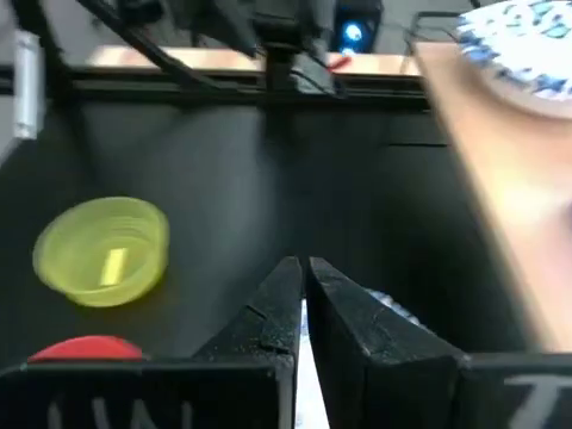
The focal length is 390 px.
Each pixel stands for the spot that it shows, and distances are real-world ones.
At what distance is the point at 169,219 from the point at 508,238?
0.35m

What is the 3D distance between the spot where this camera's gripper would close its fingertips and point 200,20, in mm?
216

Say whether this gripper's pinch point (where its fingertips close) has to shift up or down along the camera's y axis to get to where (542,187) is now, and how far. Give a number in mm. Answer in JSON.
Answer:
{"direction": "up", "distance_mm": 39}

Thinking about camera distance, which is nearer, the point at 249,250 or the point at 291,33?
the point at 249,250

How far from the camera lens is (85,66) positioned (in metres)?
0.69

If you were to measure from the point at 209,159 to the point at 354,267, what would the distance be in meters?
0.26

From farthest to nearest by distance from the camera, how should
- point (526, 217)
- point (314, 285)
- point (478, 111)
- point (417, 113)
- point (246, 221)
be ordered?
point (417, 113)
point (246, 221)
point (478, 111)
point (526, 217)
point (314, 285)

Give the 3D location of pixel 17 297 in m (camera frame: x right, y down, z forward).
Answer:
(-0.273, 0.084, 0.376)

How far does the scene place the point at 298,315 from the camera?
7.2 centimetres

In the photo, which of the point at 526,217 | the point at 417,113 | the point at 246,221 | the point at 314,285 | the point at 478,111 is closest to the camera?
the point at 314,285

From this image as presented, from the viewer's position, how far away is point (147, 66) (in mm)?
704

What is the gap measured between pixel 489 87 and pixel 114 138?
1.627 feet

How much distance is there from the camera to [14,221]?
1.480ft

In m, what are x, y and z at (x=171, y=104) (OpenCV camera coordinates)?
(-0.196, -0.187, 0.647)

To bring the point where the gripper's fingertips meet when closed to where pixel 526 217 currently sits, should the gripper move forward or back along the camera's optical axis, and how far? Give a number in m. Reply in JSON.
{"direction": "forward", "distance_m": 0.163}

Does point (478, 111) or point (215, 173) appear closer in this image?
point (478, 111)

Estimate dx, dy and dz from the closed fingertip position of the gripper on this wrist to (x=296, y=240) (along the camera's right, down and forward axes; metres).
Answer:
(0.005, 0.010, 0.333)

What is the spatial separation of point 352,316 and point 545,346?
193 mm

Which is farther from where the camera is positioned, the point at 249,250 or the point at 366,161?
the point at 366,161

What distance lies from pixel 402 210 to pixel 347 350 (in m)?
0.43

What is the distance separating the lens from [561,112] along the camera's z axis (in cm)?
34.0

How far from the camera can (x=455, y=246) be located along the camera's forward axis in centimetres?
44.5

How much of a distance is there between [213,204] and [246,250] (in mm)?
87

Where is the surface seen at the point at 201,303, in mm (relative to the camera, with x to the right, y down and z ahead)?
(-84, 88, 379)

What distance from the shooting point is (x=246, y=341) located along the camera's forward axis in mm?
61

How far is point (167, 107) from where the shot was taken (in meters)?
0.64

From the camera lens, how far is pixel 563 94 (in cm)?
31.0
